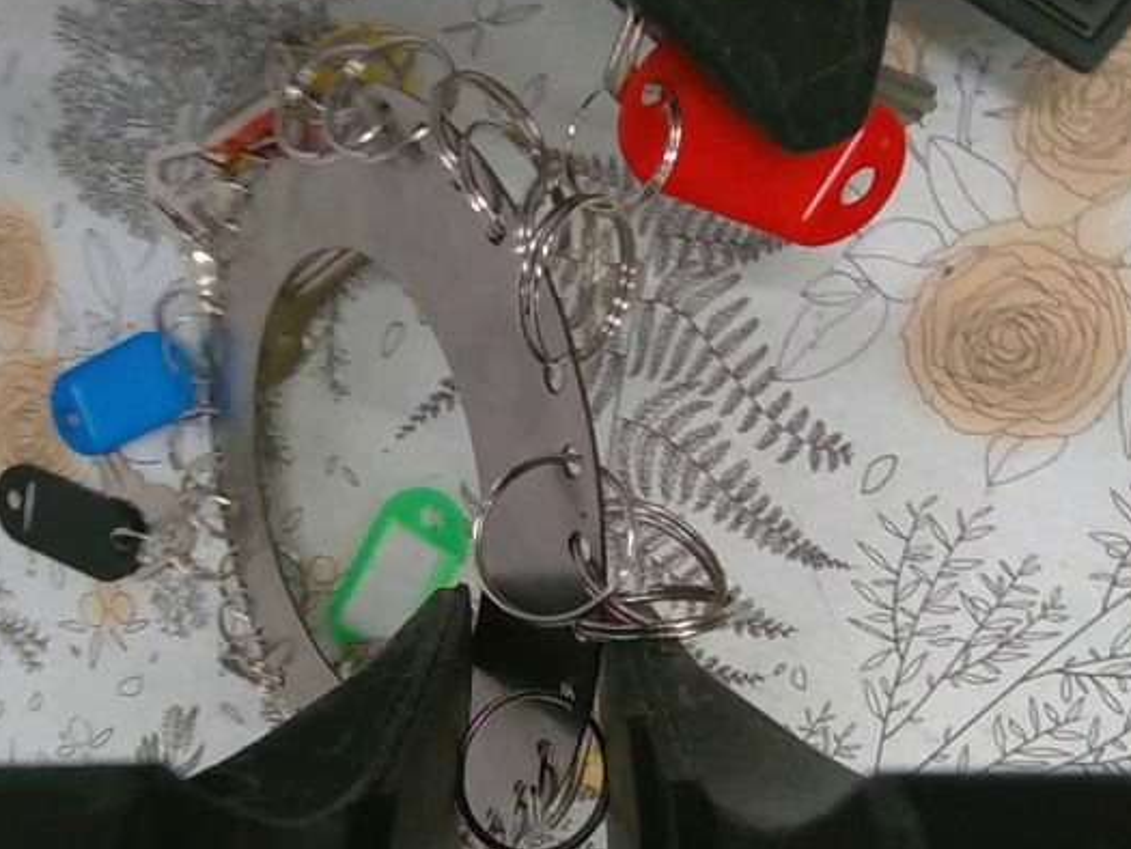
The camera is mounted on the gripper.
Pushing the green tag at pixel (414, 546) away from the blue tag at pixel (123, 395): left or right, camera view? Right.
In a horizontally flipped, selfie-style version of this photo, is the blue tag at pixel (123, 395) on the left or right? Right.
